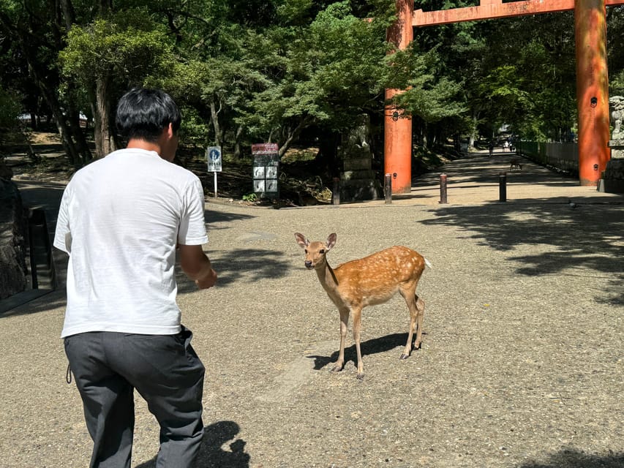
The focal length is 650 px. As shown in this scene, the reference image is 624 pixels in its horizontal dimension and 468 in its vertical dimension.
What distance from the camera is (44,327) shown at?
24.2ft

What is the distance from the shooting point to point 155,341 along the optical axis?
2354mm

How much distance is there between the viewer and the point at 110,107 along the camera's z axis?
25.6m

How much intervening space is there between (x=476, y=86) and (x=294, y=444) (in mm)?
36229

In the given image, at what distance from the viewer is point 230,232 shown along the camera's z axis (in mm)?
14203

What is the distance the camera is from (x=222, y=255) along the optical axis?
11.6 meters

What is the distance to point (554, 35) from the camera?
107 feet

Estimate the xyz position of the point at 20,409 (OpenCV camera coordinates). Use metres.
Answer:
(-2.17, 1.31, 4.81)

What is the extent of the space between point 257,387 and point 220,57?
23089 millimetres

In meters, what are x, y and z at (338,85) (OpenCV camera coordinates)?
(0.81, -4.57, 19.94)

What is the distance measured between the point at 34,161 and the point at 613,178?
77.5ft

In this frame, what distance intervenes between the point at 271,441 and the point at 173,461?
5.19 feet

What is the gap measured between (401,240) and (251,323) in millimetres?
5935

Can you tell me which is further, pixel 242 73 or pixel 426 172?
pixel 426 172

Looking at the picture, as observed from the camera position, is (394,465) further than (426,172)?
No

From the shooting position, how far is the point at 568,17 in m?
31.1

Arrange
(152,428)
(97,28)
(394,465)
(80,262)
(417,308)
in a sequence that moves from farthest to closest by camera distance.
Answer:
(97,28) > (417,308) > (152,428) > (394,465) > (80,262)

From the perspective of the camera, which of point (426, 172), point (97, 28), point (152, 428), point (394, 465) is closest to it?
point (394, 465)

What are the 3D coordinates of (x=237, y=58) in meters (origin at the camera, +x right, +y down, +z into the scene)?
(-3.04, -7.13, 26.33)

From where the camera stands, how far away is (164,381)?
2414mm

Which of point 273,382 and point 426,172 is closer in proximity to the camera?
point 273,382

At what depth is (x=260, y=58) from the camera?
22.3m

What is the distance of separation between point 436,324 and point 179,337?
14.7 ft
